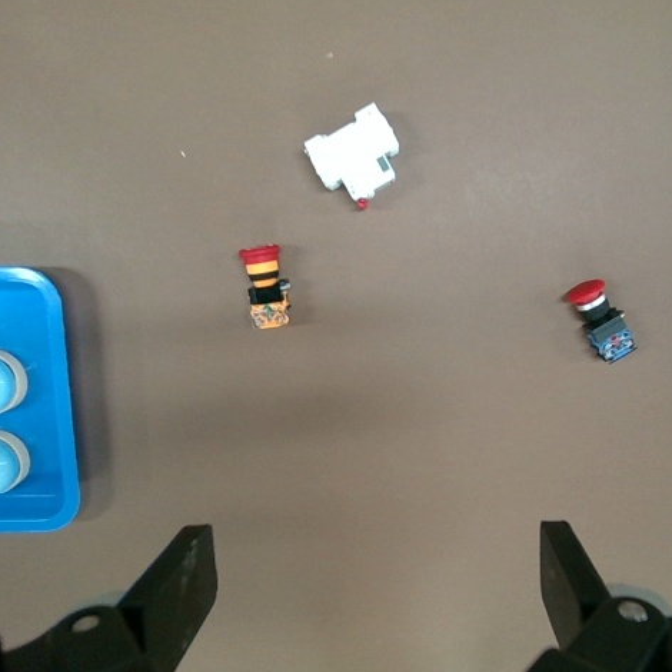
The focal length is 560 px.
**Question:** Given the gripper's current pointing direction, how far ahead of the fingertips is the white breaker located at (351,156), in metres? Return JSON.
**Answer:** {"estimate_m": 0.354}

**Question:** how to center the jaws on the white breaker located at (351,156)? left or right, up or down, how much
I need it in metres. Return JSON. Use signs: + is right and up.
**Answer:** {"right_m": -0.042, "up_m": 0.176}

